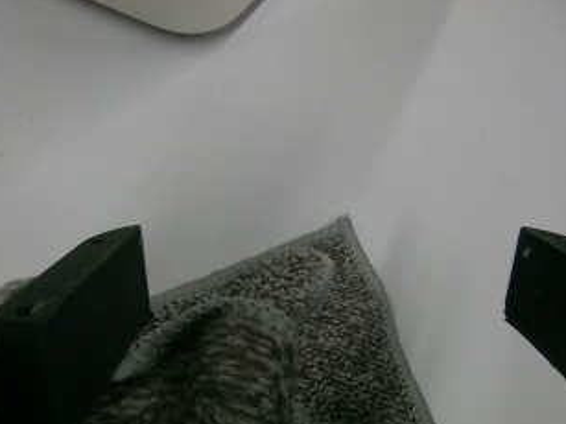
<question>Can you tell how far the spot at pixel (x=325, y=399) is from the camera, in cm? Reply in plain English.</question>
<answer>Looking through the camera, the spot at pixel (x=325, y=399) is about 12.8 centimetres away.</answer>
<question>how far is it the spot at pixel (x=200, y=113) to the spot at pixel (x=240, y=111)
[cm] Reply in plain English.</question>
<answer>The distance separating the spot at pixel (x=200, y=113) and the spot at pixel (x=240, y=111) is roughly 1.9 centimetres.</answer>
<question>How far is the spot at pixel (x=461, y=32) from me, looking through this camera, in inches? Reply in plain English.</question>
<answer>The camera sees the spot at pixel (x=461, y=32) at a depth of 8.8 inches.</answer>
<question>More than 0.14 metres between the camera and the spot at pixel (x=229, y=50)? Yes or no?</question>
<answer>yes</answer>
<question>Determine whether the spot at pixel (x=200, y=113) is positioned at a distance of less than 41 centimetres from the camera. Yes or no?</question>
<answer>yes</answer>
